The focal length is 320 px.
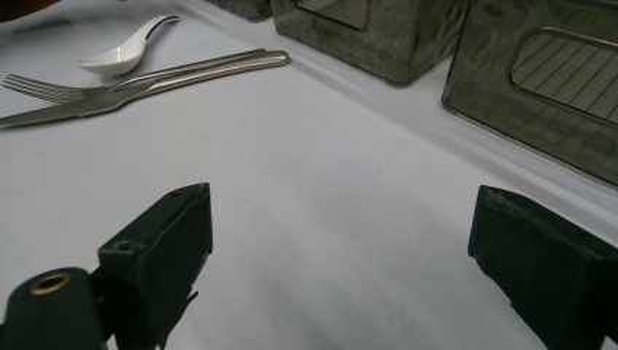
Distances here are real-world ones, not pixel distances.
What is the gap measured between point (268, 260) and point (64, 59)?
1.007 feet

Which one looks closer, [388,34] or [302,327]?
[302,327]

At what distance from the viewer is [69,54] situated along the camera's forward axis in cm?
30.8

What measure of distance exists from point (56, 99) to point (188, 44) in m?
0.120

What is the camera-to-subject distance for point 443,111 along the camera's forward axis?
0.201m

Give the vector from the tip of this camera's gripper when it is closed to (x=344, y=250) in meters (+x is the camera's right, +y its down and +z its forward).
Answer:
(0.008, 0.028, 0.032)

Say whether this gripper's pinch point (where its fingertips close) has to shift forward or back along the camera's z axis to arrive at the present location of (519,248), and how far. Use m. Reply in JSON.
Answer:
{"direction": "back", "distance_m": 0.037}

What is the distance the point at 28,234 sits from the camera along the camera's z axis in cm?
16.8

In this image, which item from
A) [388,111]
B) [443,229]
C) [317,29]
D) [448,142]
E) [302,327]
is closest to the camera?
[302,327]

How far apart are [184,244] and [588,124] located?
181mm

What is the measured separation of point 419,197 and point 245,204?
89 mm

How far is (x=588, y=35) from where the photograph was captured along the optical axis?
5.16 inches

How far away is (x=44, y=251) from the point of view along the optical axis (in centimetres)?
15.9

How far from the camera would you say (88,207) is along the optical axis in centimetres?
17.6

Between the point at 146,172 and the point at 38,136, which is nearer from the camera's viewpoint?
the point at 146,172

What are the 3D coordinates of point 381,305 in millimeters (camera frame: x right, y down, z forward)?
(29, 52, 127)

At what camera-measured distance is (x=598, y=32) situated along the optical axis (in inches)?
5.06

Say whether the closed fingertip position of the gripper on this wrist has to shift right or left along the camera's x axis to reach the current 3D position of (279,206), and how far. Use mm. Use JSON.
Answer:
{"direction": "left", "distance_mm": 24}

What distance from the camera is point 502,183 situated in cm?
16.0

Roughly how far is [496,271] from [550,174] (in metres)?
0.110

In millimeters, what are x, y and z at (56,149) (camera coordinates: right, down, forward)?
(-171, -17, 213)

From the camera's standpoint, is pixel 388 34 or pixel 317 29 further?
pixel 317 29

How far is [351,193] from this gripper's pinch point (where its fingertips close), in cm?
5.5

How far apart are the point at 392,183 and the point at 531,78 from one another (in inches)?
5.51

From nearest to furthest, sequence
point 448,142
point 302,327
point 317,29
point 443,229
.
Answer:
point 302,327 < point 443,229 < point 448,142 < point 317,29

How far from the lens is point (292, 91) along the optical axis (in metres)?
0.232

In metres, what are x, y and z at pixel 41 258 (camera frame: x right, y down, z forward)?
(-0.133, 0.042, 0.156)
